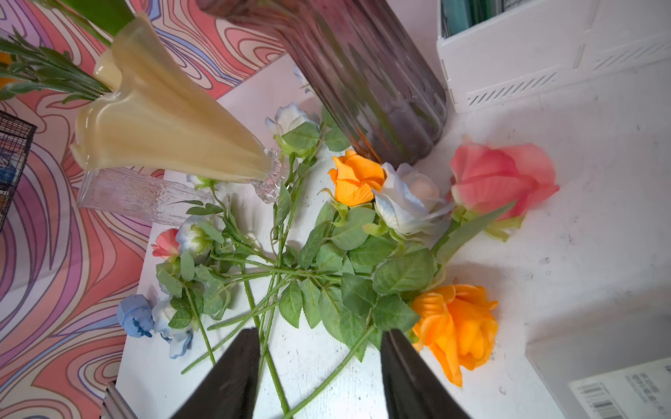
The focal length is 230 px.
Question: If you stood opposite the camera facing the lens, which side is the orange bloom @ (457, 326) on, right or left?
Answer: left

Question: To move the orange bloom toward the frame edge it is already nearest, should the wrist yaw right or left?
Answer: left

